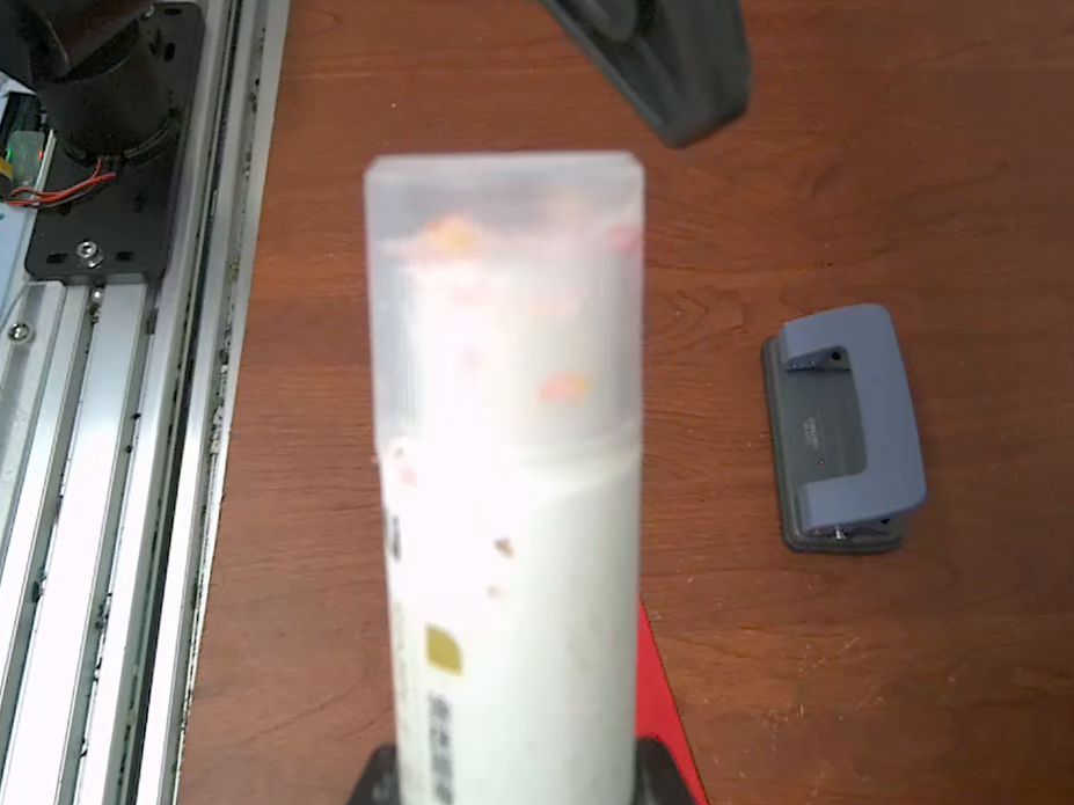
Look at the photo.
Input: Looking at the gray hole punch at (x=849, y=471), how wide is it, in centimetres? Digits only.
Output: 6
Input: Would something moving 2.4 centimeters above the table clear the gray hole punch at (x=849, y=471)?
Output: nope
